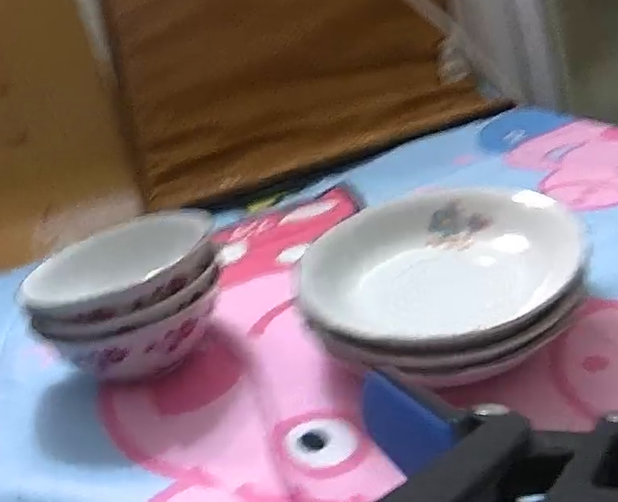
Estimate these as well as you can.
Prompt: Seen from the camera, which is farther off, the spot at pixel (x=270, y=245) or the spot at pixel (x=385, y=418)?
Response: spot at pixel (x=270, y=245)

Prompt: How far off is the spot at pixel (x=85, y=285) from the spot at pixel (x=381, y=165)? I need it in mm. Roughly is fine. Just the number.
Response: 266

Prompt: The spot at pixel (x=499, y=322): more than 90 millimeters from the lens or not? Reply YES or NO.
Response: YES

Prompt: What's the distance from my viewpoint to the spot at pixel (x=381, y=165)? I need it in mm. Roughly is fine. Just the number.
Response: 464

